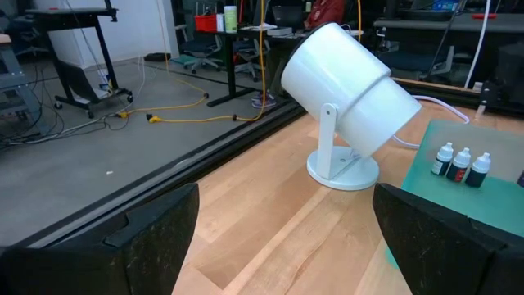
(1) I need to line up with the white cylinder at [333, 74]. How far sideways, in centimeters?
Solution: Around 7 cm to the right.
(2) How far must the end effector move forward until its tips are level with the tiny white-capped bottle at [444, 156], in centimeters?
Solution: The tiny white-capped bottle at [444, 156]: 25 cm.
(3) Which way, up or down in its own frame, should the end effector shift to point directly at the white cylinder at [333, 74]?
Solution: In gripper coordinates, the vertical direction toward the white cylinder at [333, 74] is up.
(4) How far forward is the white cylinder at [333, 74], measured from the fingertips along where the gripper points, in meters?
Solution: Approx. 0.22 m.
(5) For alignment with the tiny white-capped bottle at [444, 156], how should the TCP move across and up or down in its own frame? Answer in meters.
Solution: Move 0.25 m to the right and 0.08 m down.
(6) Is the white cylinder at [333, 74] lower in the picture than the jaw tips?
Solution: No.
